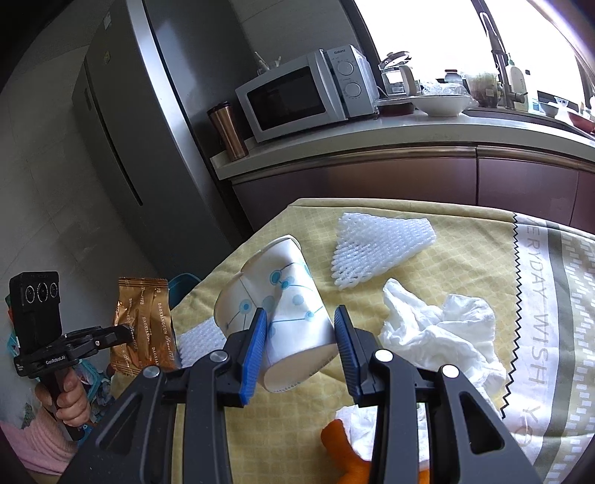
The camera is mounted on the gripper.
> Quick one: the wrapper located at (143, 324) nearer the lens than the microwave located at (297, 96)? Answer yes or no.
Yes
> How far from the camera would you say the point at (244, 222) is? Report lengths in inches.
32.9 inches
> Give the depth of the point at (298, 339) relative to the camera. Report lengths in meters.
0.105 meters
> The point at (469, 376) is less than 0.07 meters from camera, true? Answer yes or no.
No
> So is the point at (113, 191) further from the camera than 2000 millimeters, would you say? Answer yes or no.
No
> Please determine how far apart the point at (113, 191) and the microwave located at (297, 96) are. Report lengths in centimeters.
112.2 centimeters
